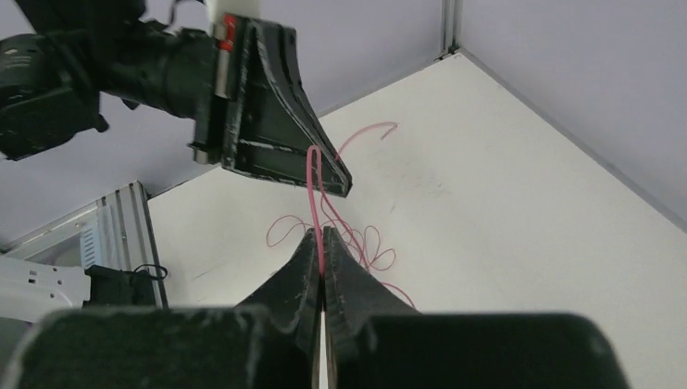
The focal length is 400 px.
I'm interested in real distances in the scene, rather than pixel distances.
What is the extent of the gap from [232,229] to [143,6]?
466mm

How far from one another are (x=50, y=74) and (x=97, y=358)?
304 mm

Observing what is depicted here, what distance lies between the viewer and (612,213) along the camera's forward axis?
1.931 ft

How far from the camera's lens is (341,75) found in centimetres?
82.1

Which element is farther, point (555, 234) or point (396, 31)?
point (396, 31)

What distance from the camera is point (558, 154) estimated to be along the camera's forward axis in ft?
2.165

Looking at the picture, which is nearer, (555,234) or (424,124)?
(555,234)

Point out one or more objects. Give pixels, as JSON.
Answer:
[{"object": "red strand", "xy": [310, 179]}]

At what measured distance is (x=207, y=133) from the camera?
0.253m

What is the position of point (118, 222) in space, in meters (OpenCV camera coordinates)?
(-0.421, 0.053, 0.729)

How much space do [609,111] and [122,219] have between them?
83.7 centimetres

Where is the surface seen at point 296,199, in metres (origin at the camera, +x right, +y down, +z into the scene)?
(-0.082, 0.009, 0.693)

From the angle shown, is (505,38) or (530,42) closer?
(530,42)

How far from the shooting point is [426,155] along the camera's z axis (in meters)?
0.702

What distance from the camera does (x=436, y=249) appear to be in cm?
59.9

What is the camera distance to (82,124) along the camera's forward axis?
0.275 m

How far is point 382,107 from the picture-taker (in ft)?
2.573

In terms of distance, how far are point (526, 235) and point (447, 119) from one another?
259 mm
